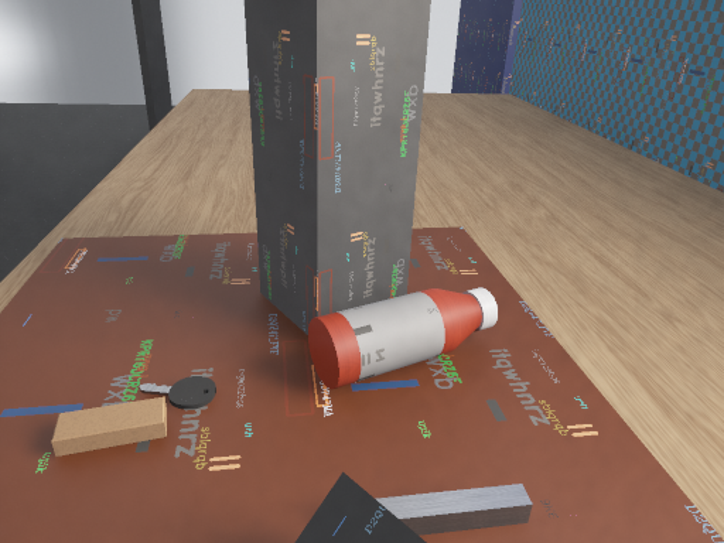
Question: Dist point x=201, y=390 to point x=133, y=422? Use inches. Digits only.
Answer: 2

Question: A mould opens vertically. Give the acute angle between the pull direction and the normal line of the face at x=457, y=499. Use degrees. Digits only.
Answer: 0

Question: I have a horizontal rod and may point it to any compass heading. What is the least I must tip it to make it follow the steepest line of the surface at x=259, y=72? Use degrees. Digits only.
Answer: 90

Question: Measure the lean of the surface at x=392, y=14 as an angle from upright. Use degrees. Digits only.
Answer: 0

